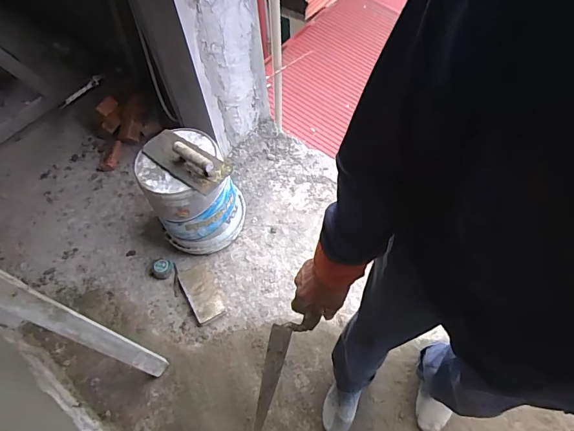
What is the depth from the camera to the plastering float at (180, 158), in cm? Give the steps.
Edge pixels: (149, 139), (221, 182)
Real span across the line of sight ≈ 24.6 cm
Apparent span = √((221 − 149)² + (182 − 139)²) = 84 px
Focal length ≈ 380 px
Distance = focal length × real span / apparent span = 380 × 24.6 / 84 = 111.3 cm
